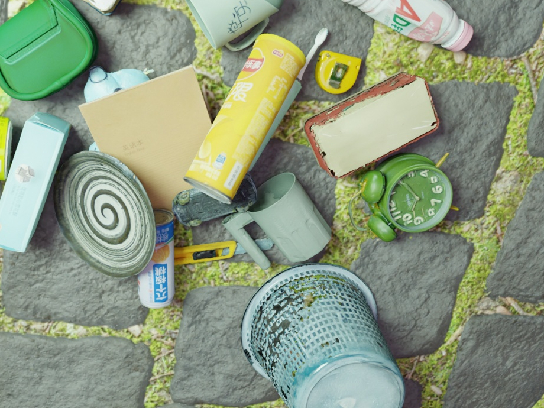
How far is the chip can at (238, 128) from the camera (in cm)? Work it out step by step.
Edges: (287, 39), (206, 194)
Actual size across the view ≈ 22.4 cm
Size in the image = sqrt((287 - 206)^2 + (194 - 39)^2) = 175 px
Focal length ≈ 540 px
Depth = focal length * actual size / size in the image = 540 * 22.4 / 175 = 69.1 cm
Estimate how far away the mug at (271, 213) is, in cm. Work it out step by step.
Edges: (258, 187), (308, 260)
Actual size across the view ≈ 12.5 cm
Size in the image = sqrt((308 - 258)^2 + (260 - 187)^2) = 88 px
Depth = focal length * actual size / size in the image = 540 * 12.5 / 88 = 76.7 cm
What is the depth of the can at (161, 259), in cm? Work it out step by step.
Edges: (156, 208), (155, 308)
Actual size across the view ≈ 14.0 cm
Size in the image = sqrt((156 - 155)^2 + (308 - 208)^2) = 100 px
Depth = focal length * actual size / size in the image = 540 * 14.0 / 100 = 75.6 cm
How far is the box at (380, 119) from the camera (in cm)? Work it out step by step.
Edges: (314, 152), (431, 95)
Actual size across the view ≈ 18.0 cm
Size in the image = sqrt((431 - 314)^2 + (152 - 95)^2) = 130 px
Depth = focal length * actual size / size in the image = 540 * 18.0 / 130 = 74.8 cm
